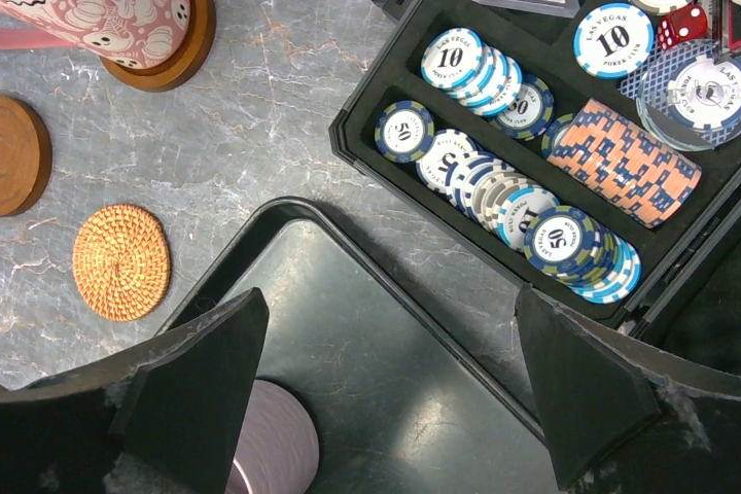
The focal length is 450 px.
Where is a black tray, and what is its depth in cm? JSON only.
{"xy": [532, 36], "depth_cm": 25.2}
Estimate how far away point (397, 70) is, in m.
0.270
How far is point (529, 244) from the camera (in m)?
0.258
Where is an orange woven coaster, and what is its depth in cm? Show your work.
Pixel: (119, 249)
Edge pixels: (121, 205), (121, 320)
Apparent size = 320 − 205 = 115 px
True size ≈ 9.8 cm
Depth = focal length × true size / apparent size = 450 × 9.8 / 115 = 38.3 cm
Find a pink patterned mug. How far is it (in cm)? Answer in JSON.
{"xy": [132, 31], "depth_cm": 30.7}
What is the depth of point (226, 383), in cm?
11.3
